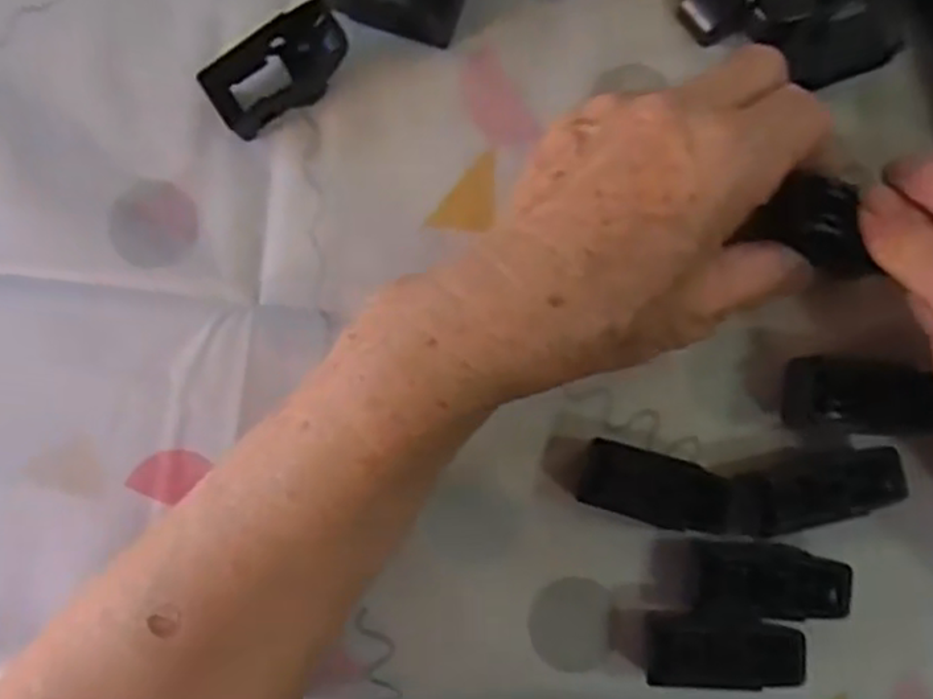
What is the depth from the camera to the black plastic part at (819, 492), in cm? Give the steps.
Edges: (735, 507), (901, 465)
Real size parallel to the image plane ≈ 5.7 cm
Apparent size = √((901 - 735)² + (507 - 465)²) = 171 px
Focal length ≈ 840 px
Distance = focal length × real size / apparent size = 840 × 5.7 / 171 = 28.0 cm
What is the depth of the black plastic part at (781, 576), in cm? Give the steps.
Edges: (690, 571), (852, 589)
Real size parallel to the image plane ≈ 5.4 cm
Apparent size = √((852 - 690)² + (589 - 571)²) = 163 px
Distance = focal length × real size / apparent size = 840 × 5.4 / 163 = 27.8 cm
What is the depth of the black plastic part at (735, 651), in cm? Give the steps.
Edges: (645, 649), (806, 656)
Real size parallel to the image plane ≈ 5.4 cm
Apparent size = √((806 - 645)² + (656 - 649)²) = 161 px
Distance = focal length × real size / apparent size = 840 × 5.4 / 161 = 28.2 cm
